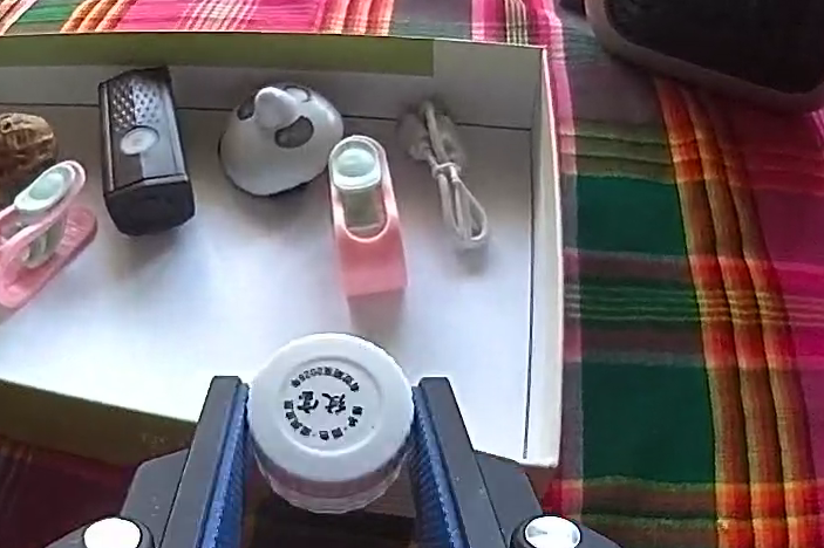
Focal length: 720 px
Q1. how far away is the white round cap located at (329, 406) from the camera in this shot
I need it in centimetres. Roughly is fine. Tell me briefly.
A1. The camera is 11 centimeters from the white round cap located at (329, 406).

